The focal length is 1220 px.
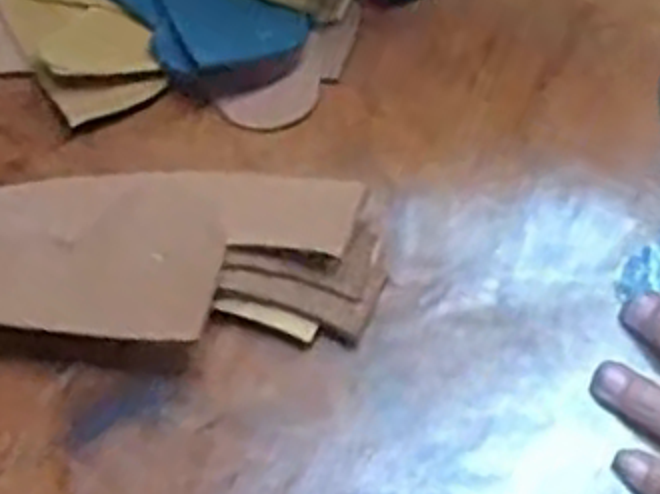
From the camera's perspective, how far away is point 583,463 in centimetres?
46.0

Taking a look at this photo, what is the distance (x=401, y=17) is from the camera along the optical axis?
1.802ft

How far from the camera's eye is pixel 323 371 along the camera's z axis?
1.565 feet

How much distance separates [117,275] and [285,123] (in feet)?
0.350

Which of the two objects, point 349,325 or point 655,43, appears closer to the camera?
point 349,325

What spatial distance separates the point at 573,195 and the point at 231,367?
15.5 cm

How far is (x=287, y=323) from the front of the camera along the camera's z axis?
18.66 inches

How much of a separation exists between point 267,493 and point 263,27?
7.74 inches

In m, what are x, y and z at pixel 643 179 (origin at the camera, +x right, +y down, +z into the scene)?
(0.129, -0.028, 0.505)

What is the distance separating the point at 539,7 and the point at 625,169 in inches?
3.58

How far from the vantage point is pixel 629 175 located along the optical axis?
505 millimetres

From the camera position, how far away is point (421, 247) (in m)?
0.495

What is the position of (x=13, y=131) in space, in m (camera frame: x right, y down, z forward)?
(-0.139, -0.051, 0.528)

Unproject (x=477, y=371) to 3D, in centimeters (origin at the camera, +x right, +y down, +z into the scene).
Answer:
(5.7, 4.8, 47.7)

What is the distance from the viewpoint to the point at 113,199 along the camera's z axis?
477 mm

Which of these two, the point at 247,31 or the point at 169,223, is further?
the point at 247,31

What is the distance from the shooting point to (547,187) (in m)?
0.503

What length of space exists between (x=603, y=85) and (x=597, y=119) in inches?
0.75

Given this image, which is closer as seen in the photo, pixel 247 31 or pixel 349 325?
pixel 349 325

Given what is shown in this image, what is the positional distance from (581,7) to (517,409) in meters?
0.189

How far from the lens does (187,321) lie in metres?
0.453
